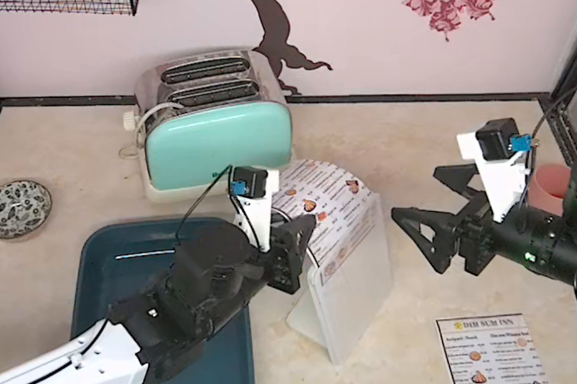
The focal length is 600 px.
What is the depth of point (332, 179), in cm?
81.2
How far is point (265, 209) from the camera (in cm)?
66.5
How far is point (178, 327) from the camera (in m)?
0.593
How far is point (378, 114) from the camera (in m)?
1.229
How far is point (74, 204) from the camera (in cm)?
107.9
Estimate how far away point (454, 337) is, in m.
0.911
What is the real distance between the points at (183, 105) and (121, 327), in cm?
49.1
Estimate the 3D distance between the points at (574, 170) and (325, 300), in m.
0.377
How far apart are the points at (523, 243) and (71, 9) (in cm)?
69.0
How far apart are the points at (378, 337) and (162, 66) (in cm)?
56.2
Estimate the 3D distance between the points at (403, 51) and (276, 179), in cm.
64.3
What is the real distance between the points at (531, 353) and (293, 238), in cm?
46.8
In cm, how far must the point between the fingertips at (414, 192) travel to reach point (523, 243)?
13.2
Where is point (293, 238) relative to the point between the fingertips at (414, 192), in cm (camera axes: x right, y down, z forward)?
-13.1, 5.5, 2.6
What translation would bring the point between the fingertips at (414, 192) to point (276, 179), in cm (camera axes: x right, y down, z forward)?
-15.1, -1.4, 1.0
